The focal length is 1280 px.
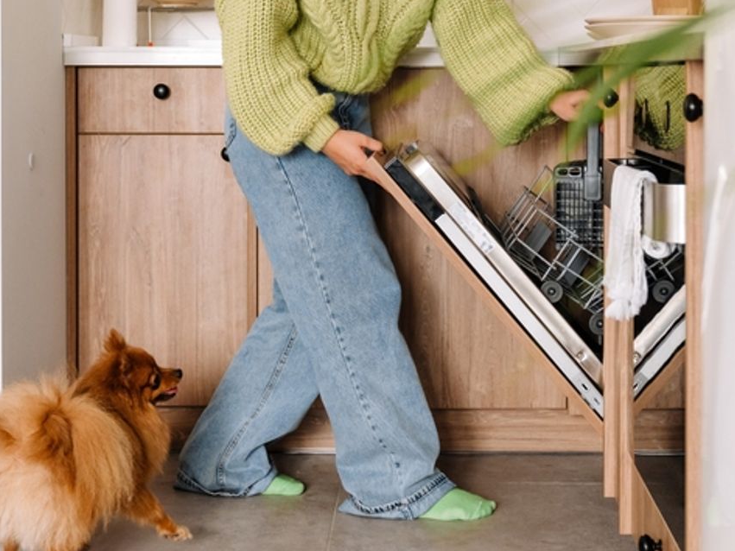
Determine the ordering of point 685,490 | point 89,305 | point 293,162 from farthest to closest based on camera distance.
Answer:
point 89,305, point 293,162, point 685,490

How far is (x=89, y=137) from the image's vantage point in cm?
291

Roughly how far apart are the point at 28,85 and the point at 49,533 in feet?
3.19

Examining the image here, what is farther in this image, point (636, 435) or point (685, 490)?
point (636, 435)

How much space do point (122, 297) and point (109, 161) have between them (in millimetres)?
313

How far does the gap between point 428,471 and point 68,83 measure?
1.19 meters

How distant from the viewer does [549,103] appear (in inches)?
94.7

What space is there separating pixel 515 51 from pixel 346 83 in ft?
1.11

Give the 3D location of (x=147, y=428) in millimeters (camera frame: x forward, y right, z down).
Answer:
(2312, -393, 272)

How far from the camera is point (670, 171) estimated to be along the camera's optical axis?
1817mm

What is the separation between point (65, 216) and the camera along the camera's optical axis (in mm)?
2896

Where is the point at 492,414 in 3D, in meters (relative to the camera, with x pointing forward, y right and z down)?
(2.94, 0.29, 0.31)

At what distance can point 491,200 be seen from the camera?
2.87 metres

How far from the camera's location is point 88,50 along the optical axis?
2850 mm

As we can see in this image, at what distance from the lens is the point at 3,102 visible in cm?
241

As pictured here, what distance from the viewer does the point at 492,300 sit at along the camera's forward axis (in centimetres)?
228

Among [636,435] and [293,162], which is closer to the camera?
[636,435]

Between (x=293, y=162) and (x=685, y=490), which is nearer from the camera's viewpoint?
(x=685, y=490)

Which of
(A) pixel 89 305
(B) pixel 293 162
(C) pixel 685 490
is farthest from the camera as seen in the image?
(A) pixel 89 305

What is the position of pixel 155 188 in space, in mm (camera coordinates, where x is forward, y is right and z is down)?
(2924, -485, -199)

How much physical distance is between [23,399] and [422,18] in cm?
107

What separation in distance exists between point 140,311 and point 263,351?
0.41 metres

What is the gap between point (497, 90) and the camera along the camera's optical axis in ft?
8.14
